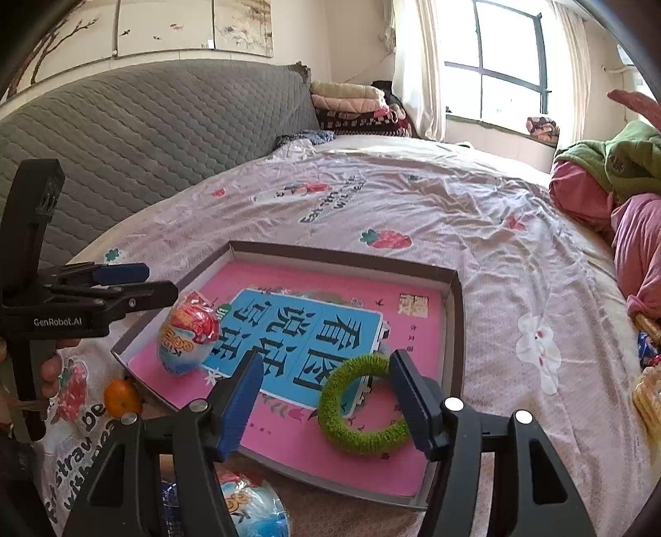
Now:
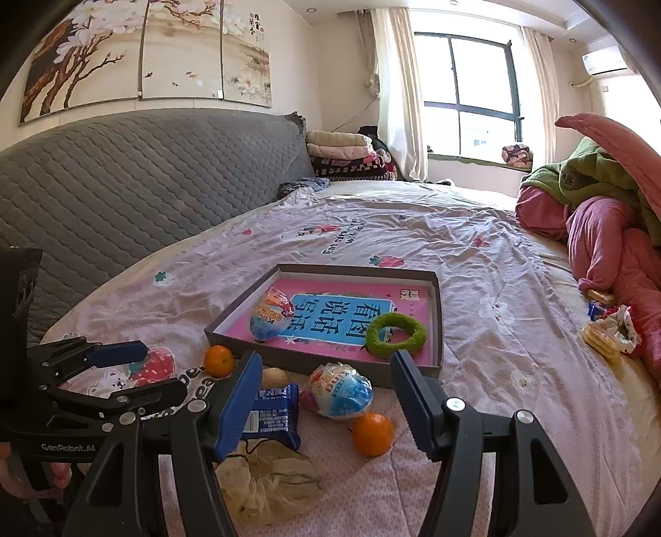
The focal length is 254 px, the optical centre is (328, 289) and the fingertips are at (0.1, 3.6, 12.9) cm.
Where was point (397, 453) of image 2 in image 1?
out of view
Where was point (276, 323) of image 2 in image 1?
[185, 355]
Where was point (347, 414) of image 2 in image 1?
out of view
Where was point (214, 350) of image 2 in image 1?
[112, 389]
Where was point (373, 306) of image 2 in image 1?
[350, 324]
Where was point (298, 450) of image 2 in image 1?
out of view
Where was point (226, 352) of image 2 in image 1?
[126, 392]
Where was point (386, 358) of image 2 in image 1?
[345, 454]
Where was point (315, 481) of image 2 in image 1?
out of view
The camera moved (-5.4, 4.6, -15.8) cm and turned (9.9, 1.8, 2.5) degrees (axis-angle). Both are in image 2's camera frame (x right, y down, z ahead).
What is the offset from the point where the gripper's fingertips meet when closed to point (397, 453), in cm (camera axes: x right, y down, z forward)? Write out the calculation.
In image 1: out of view, so can't triangulate
Depth ≈ 18.2 cm
Right of the camera ≈ 6.0 cm
Down from the camera ≈ 14.3 cm
From the fingertips = (right, down, depth) - fingertips = (6.0, 14.3, 18.2) - (0.1, 3.6, 12.9) = (5.9, 10.7, 5.3) cm
If I closed now, would that point be between the fingertips? no
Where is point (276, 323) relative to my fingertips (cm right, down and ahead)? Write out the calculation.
In image 1: (185, 355)
Lens distortion: too large to triangulate
Depth ≈ 32.5 cm
Right of the camera ≈ -6.8 cm
Down from the camera ≈ 4.5 cm
From the fingertips = (right, down, depth) - fingertips = (-6.8, 4.5, 32.5) - (0.1, 3.6, 12.9) = (-6.9, 0.9, 19.6) cm
If I closed now, would that point be between the fingertips? no
